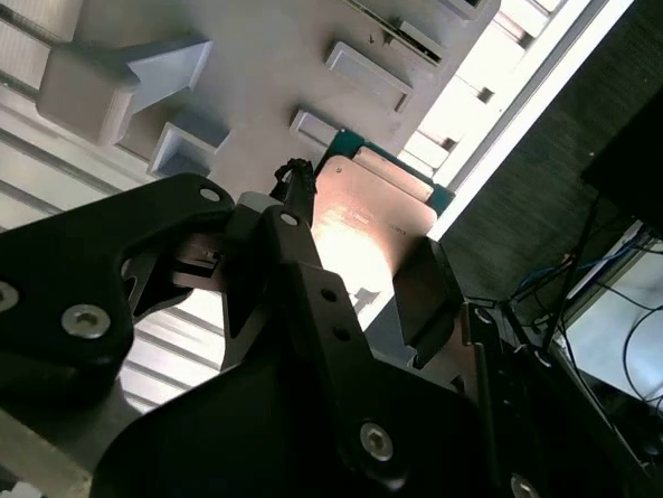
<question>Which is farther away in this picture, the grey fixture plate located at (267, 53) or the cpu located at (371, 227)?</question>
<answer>grey fixture plate</answer>
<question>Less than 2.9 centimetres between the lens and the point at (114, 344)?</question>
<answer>No.</answer>
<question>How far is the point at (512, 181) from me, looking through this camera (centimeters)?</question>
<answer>121.0</answer>
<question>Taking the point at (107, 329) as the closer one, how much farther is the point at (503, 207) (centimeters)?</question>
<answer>118.2</answer>
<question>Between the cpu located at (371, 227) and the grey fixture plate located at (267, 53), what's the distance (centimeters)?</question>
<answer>18.1</answer>
